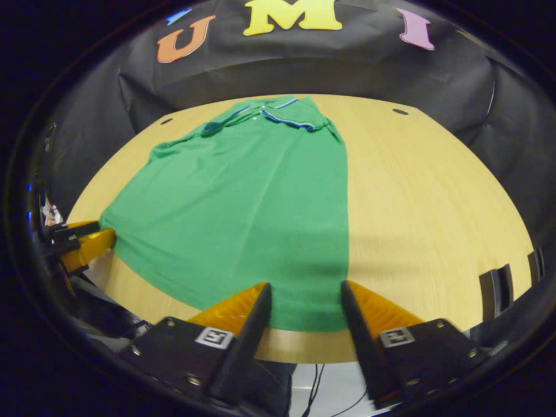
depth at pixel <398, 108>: 43.6 cm
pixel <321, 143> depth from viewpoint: 27.2 cm
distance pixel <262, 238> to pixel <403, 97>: 77.5 cm
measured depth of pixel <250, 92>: 59.7 cm
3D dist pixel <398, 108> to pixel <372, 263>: 61.4 cm
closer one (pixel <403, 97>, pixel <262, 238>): Pixel <262, 238>
